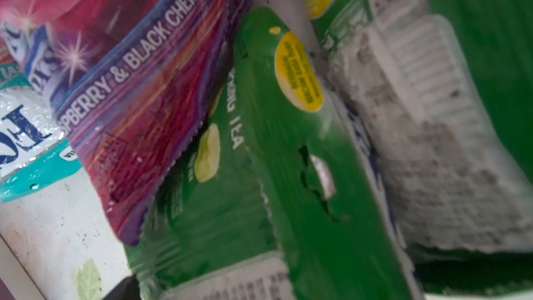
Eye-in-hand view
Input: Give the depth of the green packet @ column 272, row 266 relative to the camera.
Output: approx. 65mm
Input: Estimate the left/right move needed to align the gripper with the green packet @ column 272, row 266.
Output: right by 4mm
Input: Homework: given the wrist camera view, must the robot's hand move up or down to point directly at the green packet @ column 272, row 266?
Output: up
